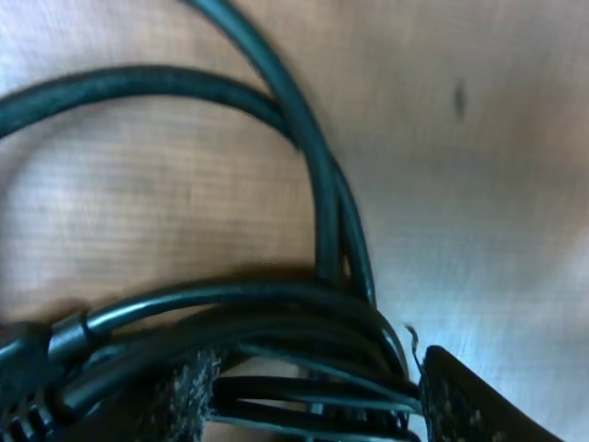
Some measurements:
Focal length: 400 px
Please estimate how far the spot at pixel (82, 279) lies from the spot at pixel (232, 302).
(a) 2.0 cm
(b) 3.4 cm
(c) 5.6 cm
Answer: (b)
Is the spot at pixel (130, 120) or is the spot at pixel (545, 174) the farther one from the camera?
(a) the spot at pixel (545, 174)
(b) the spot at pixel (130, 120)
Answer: (a)
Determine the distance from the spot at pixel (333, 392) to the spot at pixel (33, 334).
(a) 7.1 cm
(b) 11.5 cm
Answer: (a)
